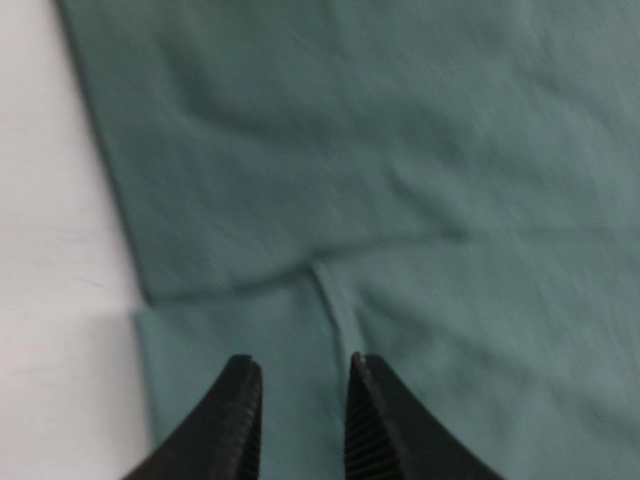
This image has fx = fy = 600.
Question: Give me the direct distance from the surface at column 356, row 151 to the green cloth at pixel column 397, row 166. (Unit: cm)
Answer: around 1.3 centimeters

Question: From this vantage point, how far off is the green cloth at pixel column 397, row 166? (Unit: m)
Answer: around 0.183 meters

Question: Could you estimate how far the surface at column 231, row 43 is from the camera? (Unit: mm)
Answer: around 186 millimeters

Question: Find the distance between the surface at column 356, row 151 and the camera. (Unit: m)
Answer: around 0.182 meters

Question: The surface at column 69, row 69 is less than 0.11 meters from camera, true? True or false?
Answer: false

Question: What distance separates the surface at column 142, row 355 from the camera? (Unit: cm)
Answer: around 18.1 centimeters

